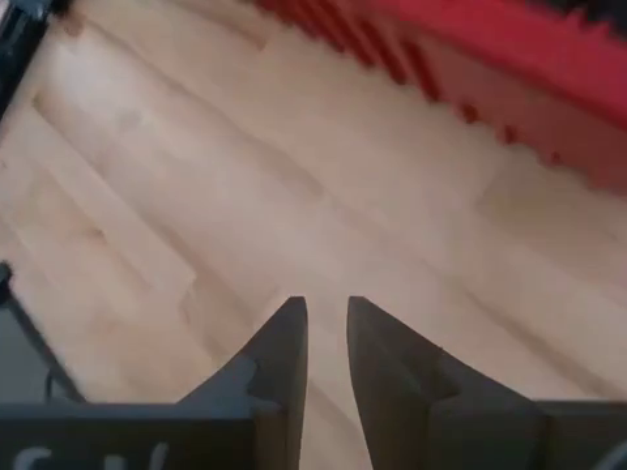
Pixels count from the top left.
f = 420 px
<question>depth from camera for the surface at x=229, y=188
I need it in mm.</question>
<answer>401 mm.</answer>
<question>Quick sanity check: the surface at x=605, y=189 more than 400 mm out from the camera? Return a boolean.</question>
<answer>false</answer>
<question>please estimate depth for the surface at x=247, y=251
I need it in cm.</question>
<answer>The surface at x=247, y=251 sits about 38.5 cm away.</answer>
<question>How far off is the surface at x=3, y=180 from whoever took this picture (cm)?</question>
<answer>About 54.9 cm.</answer>
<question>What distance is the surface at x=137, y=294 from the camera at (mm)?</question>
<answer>Approximately 430 mm.</answer>
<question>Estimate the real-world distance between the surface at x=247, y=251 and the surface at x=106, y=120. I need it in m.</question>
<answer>About 0.252 m.</answer>
